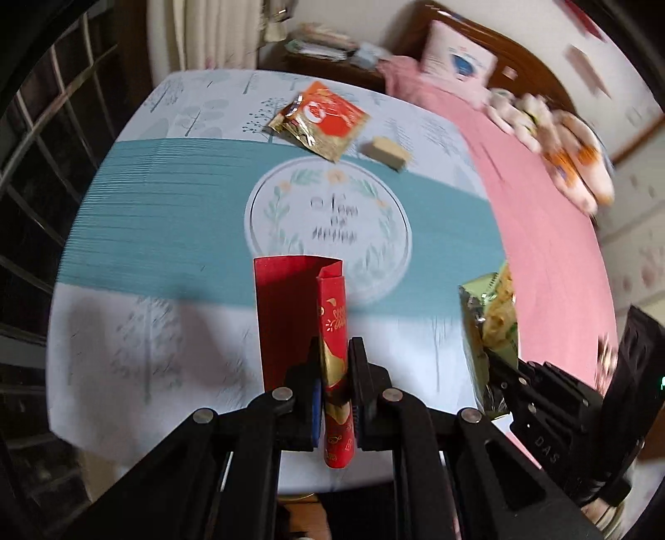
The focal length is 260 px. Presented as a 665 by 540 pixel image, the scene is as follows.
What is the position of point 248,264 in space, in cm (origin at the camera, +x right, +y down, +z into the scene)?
(-8.3, -1.6, 24.8)

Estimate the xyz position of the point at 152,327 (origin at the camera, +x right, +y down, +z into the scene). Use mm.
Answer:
(-174, 45, 202)

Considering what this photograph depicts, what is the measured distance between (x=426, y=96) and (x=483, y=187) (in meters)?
0.631

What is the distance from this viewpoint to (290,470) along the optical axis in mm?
193

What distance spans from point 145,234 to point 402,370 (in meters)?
0.318

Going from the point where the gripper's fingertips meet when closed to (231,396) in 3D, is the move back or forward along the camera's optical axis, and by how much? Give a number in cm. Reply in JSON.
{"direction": "forward", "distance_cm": 7.4}

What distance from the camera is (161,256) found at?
0.735 ft

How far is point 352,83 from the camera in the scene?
85.5 cm

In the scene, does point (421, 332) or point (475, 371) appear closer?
point (475, 371)

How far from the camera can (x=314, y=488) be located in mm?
191

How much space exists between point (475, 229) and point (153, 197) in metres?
0.459

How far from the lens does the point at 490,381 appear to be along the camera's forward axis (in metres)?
0.139

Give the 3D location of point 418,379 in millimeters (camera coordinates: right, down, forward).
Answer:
(96, 108, 256)

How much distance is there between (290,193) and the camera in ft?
0.941

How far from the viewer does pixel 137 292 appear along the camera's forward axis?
206 mm

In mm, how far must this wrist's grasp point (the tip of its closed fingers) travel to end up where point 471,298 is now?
87

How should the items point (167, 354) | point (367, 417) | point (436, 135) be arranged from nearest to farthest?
point (367, 417) → point (167, 354) → point (436, 135)

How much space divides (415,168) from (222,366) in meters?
0.381

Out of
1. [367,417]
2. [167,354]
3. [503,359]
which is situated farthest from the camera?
[167,354]

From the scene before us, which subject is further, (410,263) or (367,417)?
(410,263)

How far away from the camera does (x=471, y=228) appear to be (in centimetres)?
35.8

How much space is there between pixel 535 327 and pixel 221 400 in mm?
750

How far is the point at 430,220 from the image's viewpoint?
335 millimetres

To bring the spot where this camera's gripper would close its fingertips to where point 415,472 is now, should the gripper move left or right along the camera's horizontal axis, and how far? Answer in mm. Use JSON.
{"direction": "right", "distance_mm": 19}

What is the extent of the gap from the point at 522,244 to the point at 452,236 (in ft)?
1.645

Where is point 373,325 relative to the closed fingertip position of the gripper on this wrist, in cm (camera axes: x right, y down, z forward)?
(4.4, 1.2, 13.2)

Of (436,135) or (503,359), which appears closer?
(503,359)
